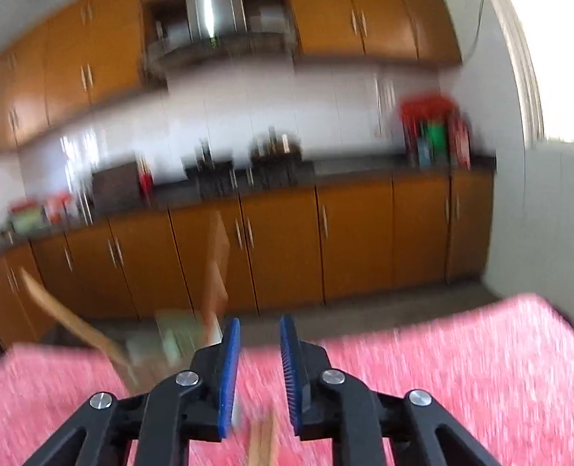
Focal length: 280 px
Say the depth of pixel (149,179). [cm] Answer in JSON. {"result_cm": 179.4}
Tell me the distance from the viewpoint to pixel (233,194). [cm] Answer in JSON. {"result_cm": 136.9}
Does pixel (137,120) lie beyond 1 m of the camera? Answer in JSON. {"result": true}
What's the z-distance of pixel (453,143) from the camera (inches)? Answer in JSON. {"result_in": 61.0}
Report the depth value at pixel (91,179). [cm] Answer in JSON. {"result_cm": 175.6}
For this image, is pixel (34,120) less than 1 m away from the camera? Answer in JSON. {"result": false}
